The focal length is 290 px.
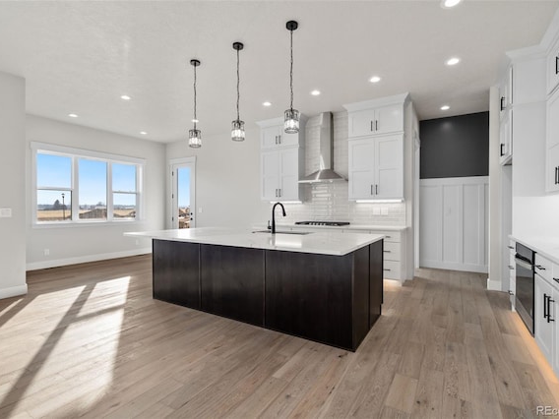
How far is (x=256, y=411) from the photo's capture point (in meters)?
1.69

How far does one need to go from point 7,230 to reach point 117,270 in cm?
189

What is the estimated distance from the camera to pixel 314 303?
253 centimetres

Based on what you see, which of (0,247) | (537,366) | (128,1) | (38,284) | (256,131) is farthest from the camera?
(256,131)

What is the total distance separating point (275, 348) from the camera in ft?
8.06

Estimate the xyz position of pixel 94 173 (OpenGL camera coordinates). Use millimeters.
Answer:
(-4154, 811, -6687)

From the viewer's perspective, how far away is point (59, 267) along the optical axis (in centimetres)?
591

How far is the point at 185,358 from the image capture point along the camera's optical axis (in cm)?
232

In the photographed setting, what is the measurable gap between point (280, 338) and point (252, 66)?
3.11m

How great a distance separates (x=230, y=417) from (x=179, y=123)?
225 inches

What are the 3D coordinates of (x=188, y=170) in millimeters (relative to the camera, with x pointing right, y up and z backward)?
(-2393, 1026, -7767)

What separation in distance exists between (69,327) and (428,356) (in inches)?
131

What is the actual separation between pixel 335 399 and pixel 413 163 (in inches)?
164

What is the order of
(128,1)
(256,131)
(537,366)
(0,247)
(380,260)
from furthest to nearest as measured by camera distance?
(256,131) → (0,247) → (380,260) → (128,1) → (537,366)

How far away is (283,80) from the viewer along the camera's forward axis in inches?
159

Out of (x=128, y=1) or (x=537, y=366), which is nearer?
(x=537, y=366)

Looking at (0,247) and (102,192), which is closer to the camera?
(0,247)

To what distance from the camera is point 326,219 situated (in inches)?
223

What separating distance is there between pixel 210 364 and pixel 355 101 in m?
4.30

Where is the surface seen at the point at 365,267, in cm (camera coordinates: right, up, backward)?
(80, -53, -269)

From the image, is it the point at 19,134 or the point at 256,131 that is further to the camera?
the point at 256,131

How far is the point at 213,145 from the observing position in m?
7.27

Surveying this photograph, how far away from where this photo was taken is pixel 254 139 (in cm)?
655
